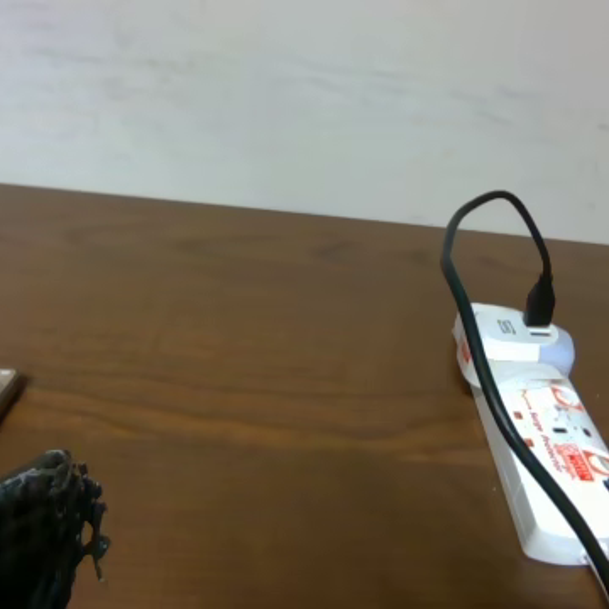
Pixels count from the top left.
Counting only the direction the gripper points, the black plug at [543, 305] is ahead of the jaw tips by 24.0 cm.
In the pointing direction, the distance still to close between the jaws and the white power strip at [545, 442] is 16.7 cm.
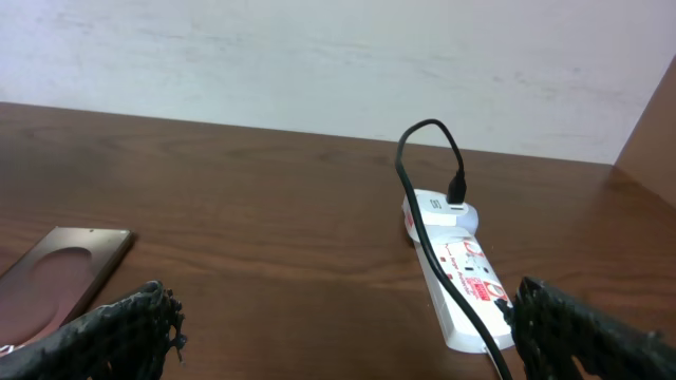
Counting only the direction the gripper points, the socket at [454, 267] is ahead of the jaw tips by 17.7 cm.
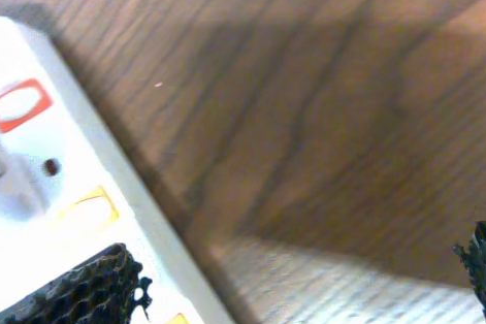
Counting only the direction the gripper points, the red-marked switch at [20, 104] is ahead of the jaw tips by 5.0 cm.
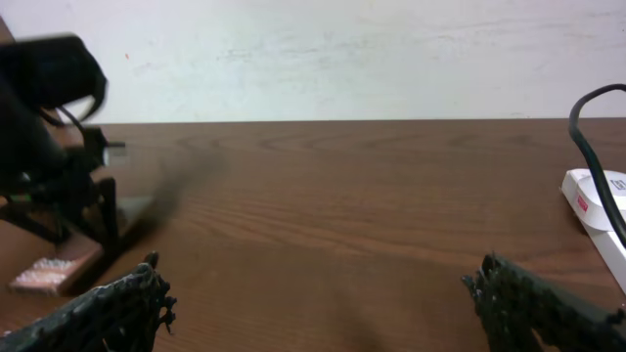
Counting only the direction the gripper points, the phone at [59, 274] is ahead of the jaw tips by 17.9 cm.
